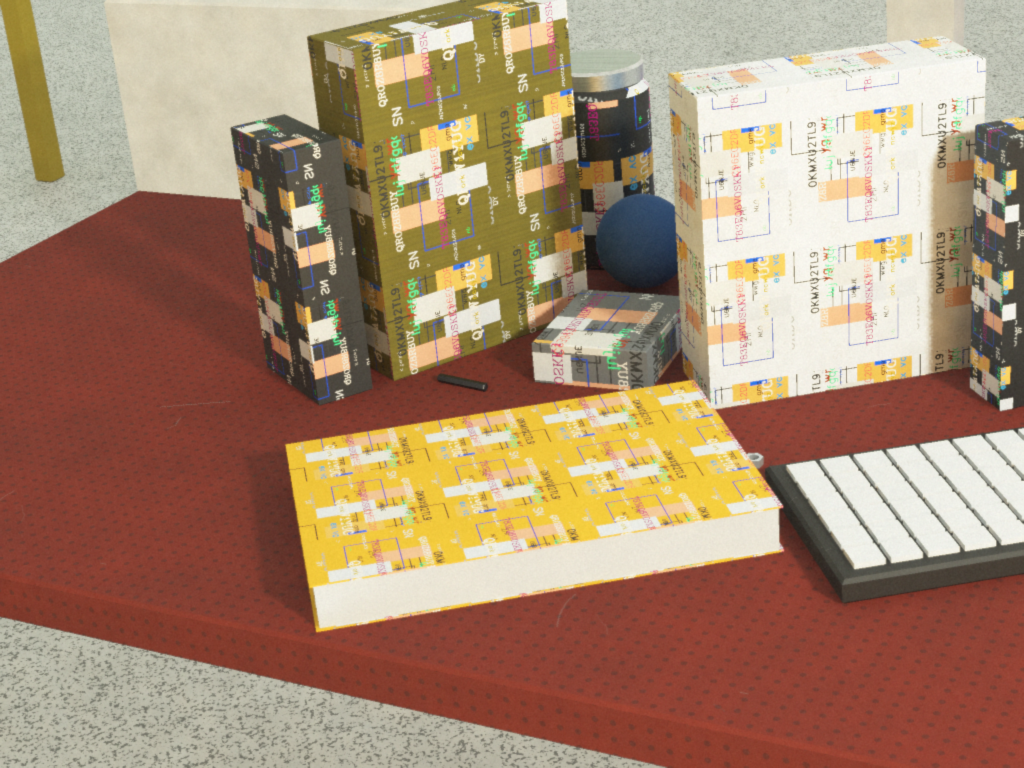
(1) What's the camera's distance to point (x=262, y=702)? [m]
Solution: 2.057 m.
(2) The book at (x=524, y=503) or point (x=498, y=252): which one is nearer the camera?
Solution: The nearer one is the book at (x=524, y=503).
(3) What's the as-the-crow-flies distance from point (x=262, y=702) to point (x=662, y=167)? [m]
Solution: roughly 1.930 m
